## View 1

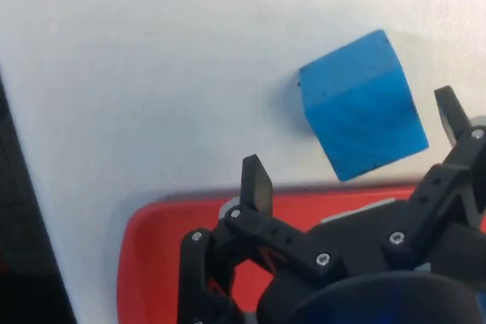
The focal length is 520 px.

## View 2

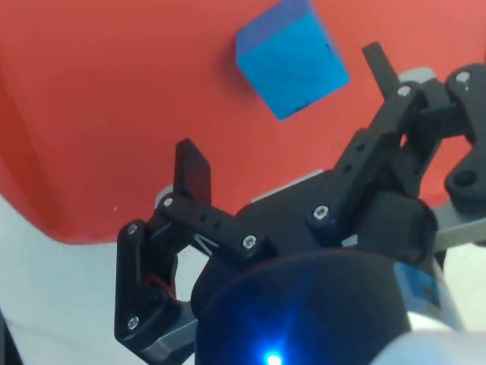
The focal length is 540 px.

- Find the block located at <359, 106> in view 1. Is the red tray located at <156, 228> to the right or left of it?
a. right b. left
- b
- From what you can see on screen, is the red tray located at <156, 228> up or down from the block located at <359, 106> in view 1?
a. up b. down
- b
